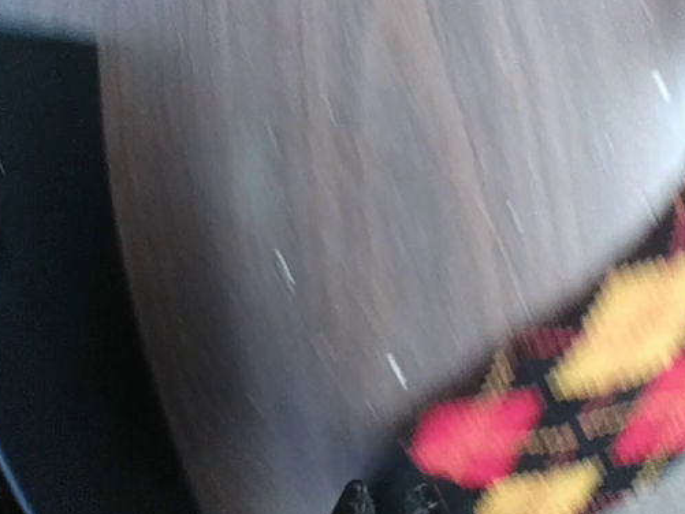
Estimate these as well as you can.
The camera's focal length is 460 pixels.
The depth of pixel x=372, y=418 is 5.9 inches.
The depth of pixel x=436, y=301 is 5.3 inches.
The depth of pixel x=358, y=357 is 5.7 inches.
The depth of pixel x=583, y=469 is 5.2 inches.
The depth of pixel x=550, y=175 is 4.6 inches.
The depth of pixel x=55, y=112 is 5.2 inches.
